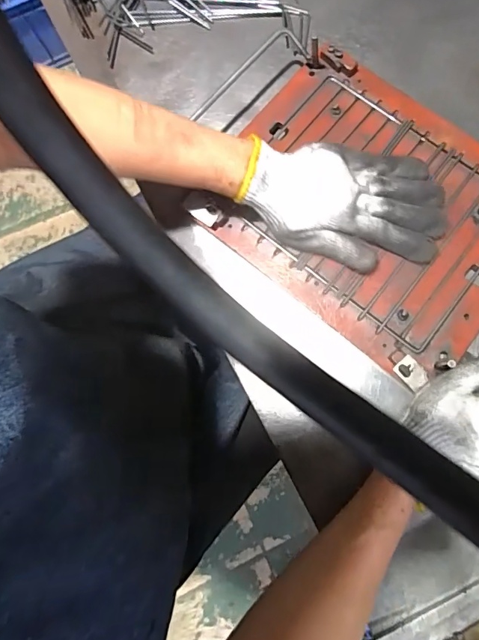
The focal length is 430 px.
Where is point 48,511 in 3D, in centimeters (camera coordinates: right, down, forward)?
(-9.1, 9.2, 23.9)

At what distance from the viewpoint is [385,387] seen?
1.264ft

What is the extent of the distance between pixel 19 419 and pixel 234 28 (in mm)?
449

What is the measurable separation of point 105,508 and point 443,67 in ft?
1.62

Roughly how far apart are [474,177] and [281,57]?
24.7 cm

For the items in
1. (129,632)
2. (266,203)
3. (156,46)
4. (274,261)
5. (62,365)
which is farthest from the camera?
(156,46)

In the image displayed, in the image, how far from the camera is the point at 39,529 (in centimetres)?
23.1

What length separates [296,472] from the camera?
392 millimetres

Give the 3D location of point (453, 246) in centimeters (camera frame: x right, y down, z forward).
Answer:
(20.5, -7.0, 38.0)

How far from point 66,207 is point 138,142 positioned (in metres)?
1.01

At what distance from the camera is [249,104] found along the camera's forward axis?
0.45 metres

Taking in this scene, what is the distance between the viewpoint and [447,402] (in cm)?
31.9

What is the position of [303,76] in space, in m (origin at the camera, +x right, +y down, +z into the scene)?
(0.071, -0.264, 0.435)

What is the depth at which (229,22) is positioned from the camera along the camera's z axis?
462mm

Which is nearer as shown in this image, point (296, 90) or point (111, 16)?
point (296, 90)

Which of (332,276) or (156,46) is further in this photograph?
(156,46)

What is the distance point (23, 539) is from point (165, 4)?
0.53 metres

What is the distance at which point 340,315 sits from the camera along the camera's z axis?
1.275 ft

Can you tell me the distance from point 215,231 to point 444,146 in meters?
0.24

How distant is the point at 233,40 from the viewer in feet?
1.50

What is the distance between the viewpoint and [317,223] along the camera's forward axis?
0.36m

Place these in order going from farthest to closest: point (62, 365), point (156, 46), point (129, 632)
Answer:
point (156, 46) > point (62, 365) > point (129, 632)

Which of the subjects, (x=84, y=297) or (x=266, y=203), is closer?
(x=266, y=203)
